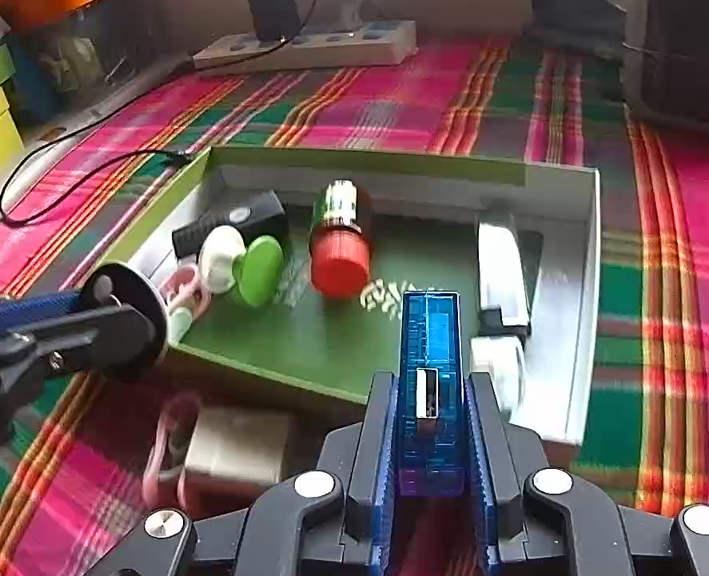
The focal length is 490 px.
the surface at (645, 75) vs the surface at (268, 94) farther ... The surface at (268, 94)
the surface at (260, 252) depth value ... 23.1 centimeters
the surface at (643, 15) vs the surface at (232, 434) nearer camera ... The surface at (232, 434)
